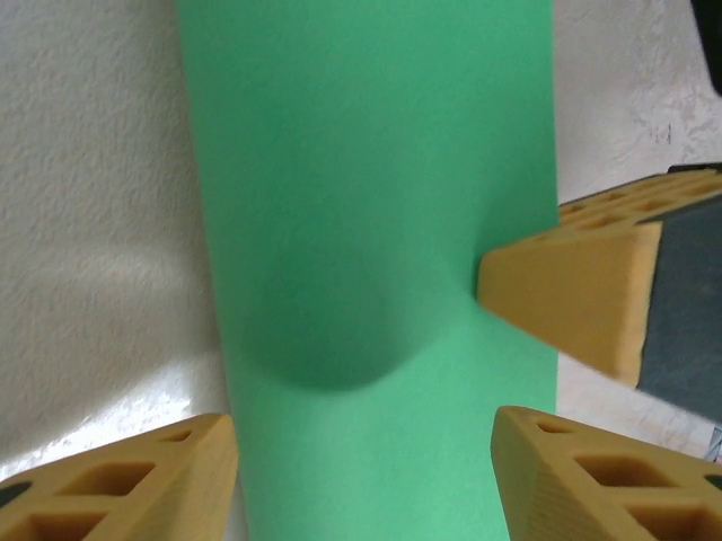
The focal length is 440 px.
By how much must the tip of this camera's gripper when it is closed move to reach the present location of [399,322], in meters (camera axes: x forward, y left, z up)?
(0.011, -0.009, 0.021)

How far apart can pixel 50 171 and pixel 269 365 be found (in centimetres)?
5.8

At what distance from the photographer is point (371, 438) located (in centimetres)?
10.7

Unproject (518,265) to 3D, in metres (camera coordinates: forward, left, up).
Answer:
(0.104, -0.038, 0.001)

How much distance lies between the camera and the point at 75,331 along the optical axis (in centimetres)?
9.3

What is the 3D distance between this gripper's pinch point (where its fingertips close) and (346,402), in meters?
0.010

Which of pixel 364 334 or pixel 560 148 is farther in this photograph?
pixel 560 148

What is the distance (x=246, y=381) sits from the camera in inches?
4.00

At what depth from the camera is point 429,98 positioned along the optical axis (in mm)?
98

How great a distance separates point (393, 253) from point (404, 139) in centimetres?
2.5

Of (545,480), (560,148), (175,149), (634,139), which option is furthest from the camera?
(634,139)

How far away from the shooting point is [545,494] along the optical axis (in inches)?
2.73

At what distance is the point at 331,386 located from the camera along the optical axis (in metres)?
0.101

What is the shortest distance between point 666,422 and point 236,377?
452 millimetres

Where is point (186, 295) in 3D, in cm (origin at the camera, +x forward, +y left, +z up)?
(10.5, 4.1, -0.7)

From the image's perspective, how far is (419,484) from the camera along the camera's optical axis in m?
0.114

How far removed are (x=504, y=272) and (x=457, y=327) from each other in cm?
1.8

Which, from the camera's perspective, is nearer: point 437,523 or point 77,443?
point 77,443

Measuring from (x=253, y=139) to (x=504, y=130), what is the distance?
0.204ft

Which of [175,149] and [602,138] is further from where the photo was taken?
[602,138]

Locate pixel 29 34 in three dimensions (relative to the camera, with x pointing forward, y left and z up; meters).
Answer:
(0.077, 0.058, 0.041)

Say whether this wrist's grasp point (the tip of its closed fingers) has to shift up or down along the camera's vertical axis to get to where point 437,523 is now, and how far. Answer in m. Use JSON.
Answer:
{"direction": "down", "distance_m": 0.035}

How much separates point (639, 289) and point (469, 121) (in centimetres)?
5.2

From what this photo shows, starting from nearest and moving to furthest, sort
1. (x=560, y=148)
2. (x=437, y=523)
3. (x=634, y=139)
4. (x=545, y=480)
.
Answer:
(x=545, y=480) < (x=437, y=523) < (x=560, y=148) < (x=634, y=139)

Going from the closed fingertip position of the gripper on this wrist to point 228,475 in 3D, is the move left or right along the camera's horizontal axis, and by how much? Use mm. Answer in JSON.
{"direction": "left", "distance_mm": 27}

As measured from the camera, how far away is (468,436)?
118mm

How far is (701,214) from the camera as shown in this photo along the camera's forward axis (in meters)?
0.085
